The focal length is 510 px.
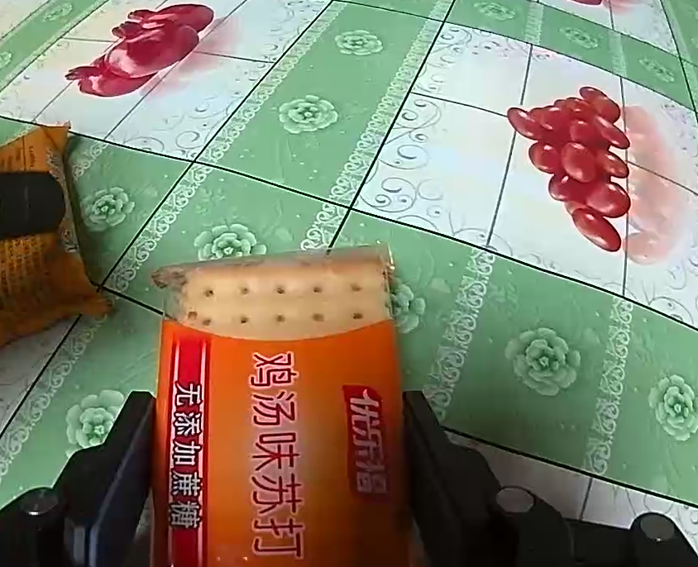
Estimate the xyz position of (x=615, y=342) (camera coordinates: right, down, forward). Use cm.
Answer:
(8.2, 1.8, 14.0)

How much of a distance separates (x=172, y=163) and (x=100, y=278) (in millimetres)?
53

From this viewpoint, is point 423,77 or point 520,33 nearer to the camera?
point 423,77

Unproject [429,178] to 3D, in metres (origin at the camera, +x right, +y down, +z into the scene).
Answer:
(0.028, -0.036, 0.172)

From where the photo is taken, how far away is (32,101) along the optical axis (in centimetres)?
20.1

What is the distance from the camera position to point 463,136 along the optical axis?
0.183 meters

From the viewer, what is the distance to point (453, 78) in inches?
8.01

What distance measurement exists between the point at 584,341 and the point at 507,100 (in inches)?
4.27

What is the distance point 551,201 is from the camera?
16.8 centimetres

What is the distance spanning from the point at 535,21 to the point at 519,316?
18.5cm

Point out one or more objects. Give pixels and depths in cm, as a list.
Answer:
- orange soda cracker pack (282, 472): 10.0 cm

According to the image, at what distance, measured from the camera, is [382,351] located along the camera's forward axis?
0.118 meters

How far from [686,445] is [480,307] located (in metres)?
0.079

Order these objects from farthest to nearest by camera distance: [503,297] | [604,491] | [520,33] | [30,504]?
[520,33]
[503,297]
[604,491]
[30,504]

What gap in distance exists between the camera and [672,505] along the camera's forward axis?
113 millimetres

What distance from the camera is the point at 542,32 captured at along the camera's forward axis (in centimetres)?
23.1

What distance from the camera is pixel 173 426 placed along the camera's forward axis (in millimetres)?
104

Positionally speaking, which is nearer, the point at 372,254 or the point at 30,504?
the point at 30,504
